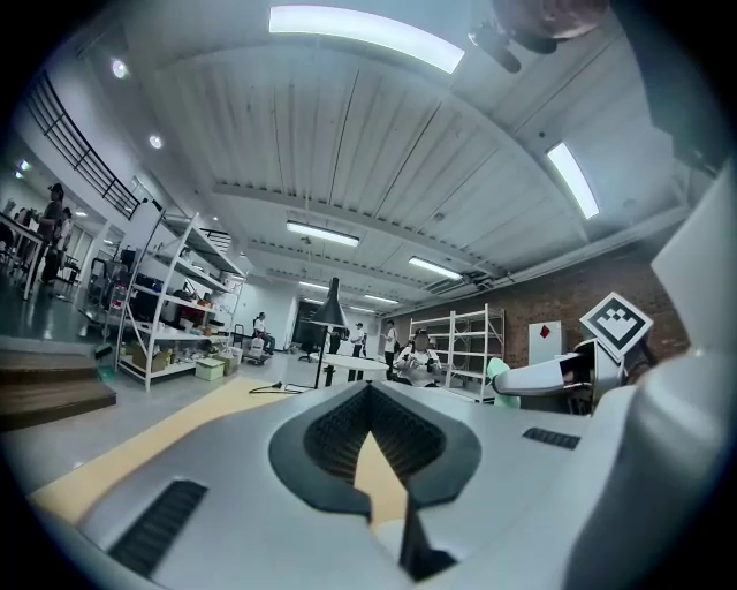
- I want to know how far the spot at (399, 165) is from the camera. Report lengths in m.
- 1.74 meters.
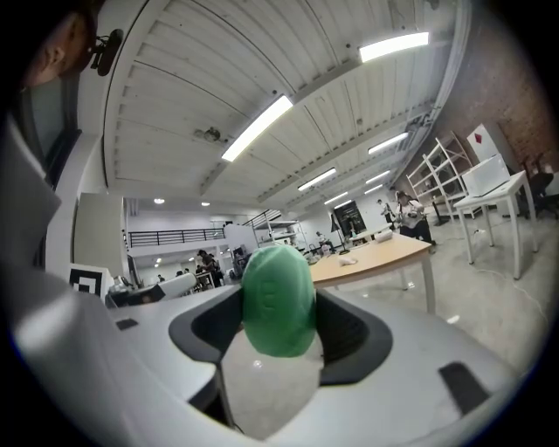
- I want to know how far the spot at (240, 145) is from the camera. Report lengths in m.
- 1.66 meters.
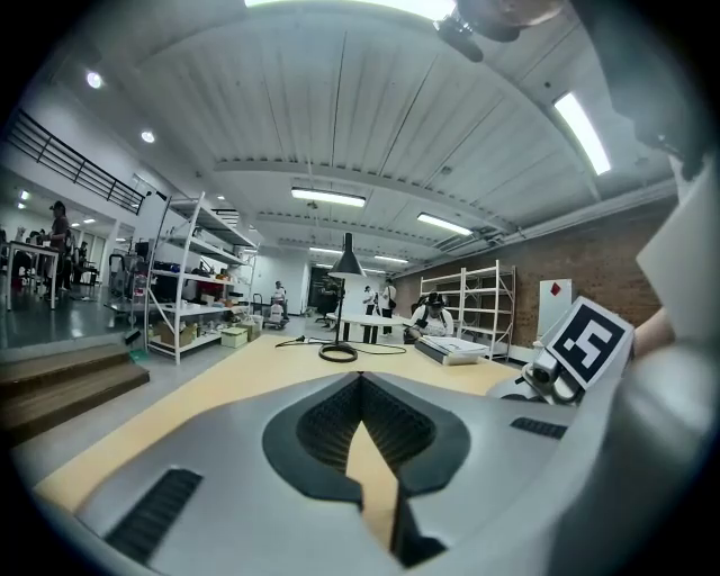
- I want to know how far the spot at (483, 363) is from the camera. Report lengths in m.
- 0.60 meters.
